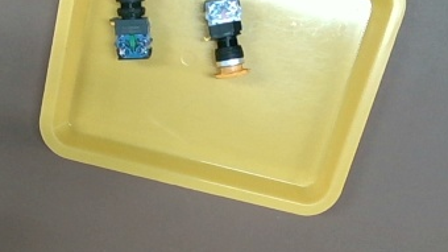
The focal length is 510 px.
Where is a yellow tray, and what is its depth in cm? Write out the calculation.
Location: (270, 136)
Edges: (57, 18), (373, 100)
Size in the image = √((373 - 57)² + (100 - 18)²) = 326 px
Real size ≈ 33.2 cm
Distance from the camera = focal length · real size / size in the image = 510 · 33.2 / 326 = 51.9 cm
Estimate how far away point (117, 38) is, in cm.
51.0
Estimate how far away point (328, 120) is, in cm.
55.9
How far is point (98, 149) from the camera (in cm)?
55.5
